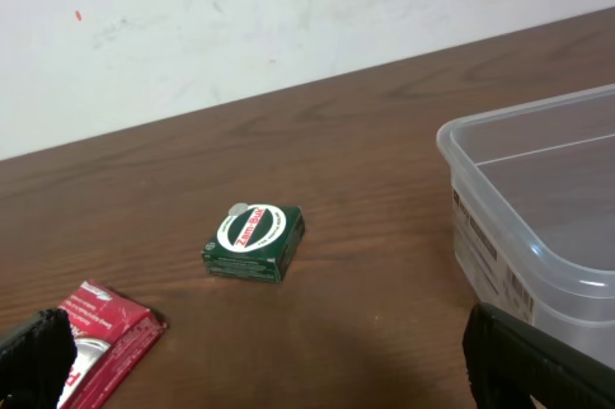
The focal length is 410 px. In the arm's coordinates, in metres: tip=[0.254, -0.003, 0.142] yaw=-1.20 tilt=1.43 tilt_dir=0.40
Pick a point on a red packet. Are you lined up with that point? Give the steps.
Red packet: pixel (109, 334)
Where the gripper would land if lowered straight down: below the picture
Offset right in the picture ≈ -0.124 m
Offset up in the picture ≈ 0.103 m
Picture right, in the arm's axes = (cos(yaw), sin(yaw)) = (cos(-1.20), sin(-1.20)) = (0.362, -0.932)
Picture up, in the arm's axes = (-sin(yaw), cos(yaw)) = (0.932, 0.362)
Move = offset right · picture right + offset up · picture up = -0.124 · (0.362, -0.932) + 0.103 · (0.932, 0.362) = (0.051, 0.153) m
Goal = tip + move = (0.254, -0.003) + (0.051, 0.153) = (0.305, 0.150) m
Length of the move = √(0.051² + 0.153²) = 0.161 m
Lined up (within 0.02 m)? 0.161 ≥ 0.02, so no
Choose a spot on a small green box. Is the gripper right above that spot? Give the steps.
Small green box: pixel (253, 243)
Where the gripper would land if lowered straight down: below the picture
Offset right in the picture ≈ -0.031 m
Offset up in the picture ≈ 0.174 m
Picture right, in the arm's axes = (cos(yaw), sin(yaw)) = (cos(-1.20), sin(-1.20)) = (0.362, -0.932)
Picture up, in the arm's axes = (-sin(yaw), cos(yaw)) = (0.932, 0.362)
Move = offset right · picture right + offset up · picture up = -0.031 · (0.362, -0.932) + 0.174 · (0.932, 0.362) = (0.151, 0.092) m
Goal = tip + move = (0.254, -0.003) + (0.151, 0.092) = (0.405, 0.089) m
Length of the move = √(0.151² + 0.092²) = 0.177 m
Lined up (within 0.02 m)? 0.177 ≥ 0.02, so no
